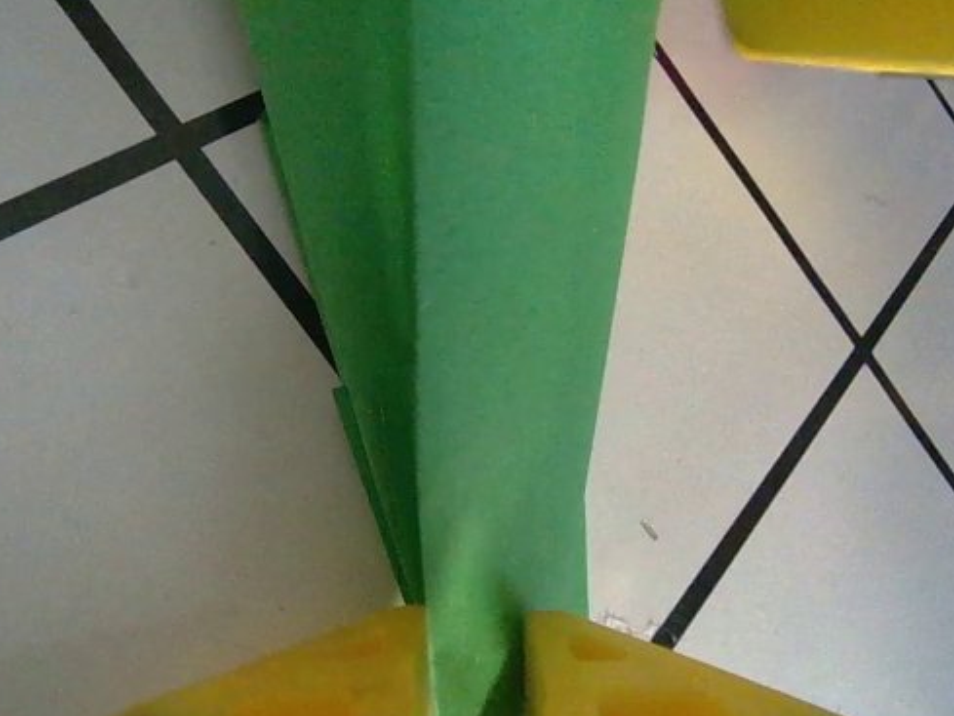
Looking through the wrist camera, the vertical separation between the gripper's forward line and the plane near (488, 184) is 4.5 cm up.
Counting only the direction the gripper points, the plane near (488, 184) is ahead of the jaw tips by 5.0 cm.
